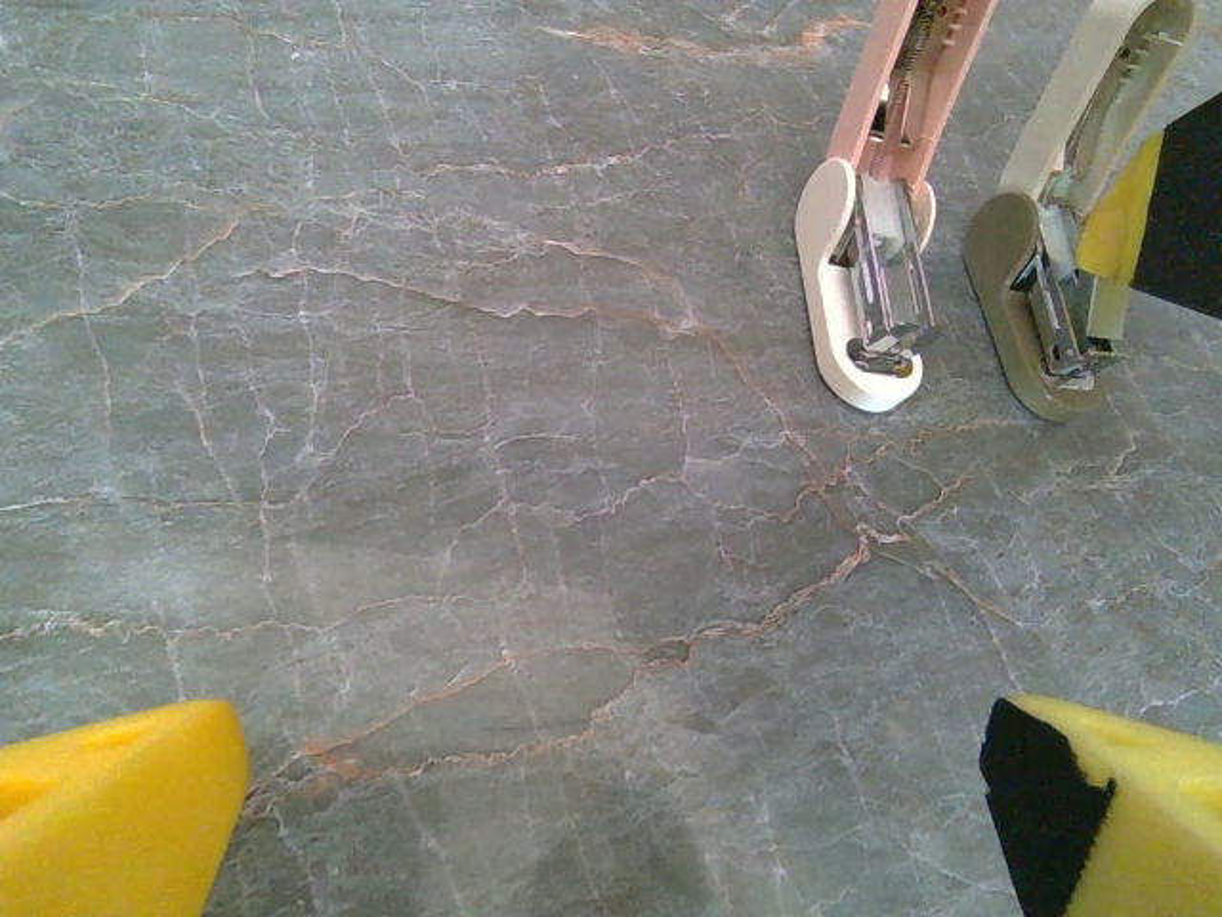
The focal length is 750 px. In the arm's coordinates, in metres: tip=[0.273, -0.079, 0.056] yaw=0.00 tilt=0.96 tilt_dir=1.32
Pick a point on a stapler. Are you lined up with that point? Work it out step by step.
Stapler: at (869, 287)
Going straight down, the gripper lands at: (527, 768)
Offset right in the image ≈ 0.079 m
Offset up in the image ≈ 0.111 m
Image right, in the arm's axes = (cos(yaw), sin(yaw)) = (cos(0.00), sin(0.00)) = (1.000, 0.000)
Image up, in the arm's axes = (-sin(yaw), cos(yaw)) = (0.000, 1.000)
Move = offset right × image right + offset up × image up = 0.079 × (1.000, 0.000) + 0.111 × (0.000, 1.000) = (0.079, 0.111) m
New position = tip + move = (0.273, -0.079) + (0.079, 0.111) = (0.352, 0.032) m
Distance to move = √(0.079² + 0.111²) = 0.136 m
Lined up (within 0.02 m)? 0.136 ≥ 0.02, so no
